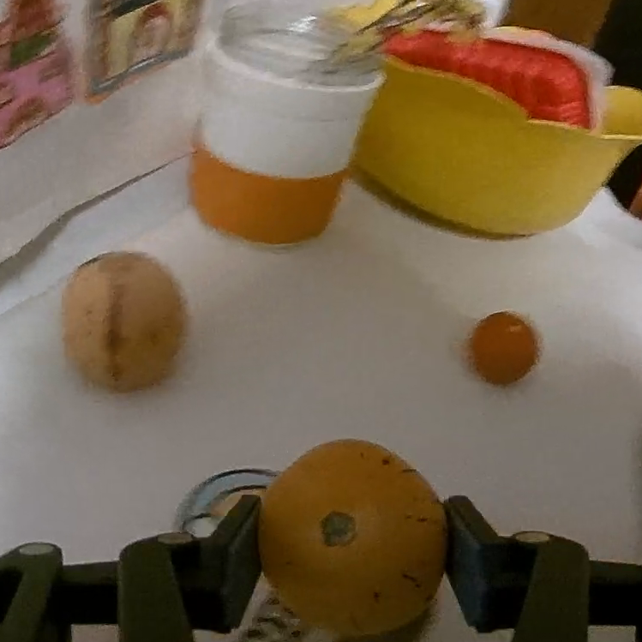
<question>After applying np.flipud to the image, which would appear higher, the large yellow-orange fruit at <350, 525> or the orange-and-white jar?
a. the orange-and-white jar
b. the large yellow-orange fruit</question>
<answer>b</answer>
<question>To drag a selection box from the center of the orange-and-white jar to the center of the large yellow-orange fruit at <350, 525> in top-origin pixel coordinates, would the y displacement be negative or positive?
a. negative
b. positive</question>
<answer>b</answer>
